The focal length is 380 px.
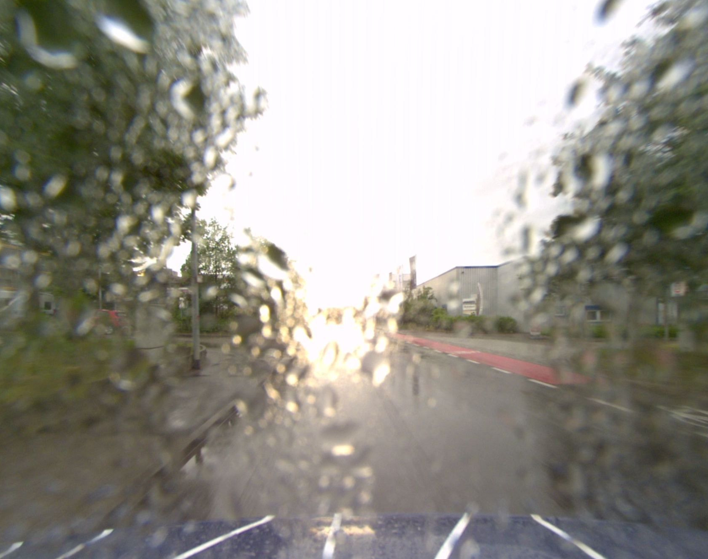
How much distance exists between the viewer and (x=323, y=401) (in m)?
7.24

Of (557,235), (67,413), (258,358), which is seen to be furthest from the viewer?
(258,358)

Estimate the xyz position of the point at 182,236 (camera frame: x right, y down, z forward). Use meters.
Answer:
(-5.83, -1.39, 13.00)

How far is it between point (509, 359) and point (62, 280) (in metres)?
13.8

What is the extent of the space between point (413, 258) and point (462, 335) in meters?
16.1

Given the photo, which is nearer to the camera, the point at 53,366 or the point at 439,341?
the point at 53,366

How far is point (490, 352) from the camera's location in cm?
1499

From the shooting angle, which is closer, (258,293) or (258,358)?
(258,358)

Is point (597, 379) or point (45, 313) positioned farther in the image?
point (45, 313)

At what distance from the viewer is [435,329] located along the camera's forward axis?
32512 millimetres

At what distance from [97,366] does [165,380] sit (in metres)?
1.35

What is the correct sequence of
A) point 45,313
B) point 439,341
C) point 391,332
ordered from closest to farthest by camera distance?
point 439,341
point 45,313
point 391,332

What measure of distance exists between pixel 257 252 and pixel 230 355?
2059cm

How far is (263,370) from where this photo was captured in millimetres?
11029

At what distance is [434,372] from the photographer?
10167 millimetres

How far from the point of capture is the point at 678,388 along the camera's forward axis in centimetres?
691

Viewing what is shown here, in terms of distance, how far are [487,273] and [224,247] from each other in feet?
76.4

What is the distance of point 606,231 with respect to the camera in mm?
9835

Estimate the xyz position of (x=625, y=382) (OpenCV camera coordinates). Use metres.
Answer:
(5.61, 2.16, 8.00)

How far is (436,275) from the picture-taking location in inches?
1796

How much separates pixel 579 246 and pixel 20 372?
12.0 m

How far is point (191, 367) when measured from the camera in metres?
9.69

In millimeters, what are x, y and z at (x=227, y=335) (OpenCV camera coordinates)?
(-9068, 4035, 26721)
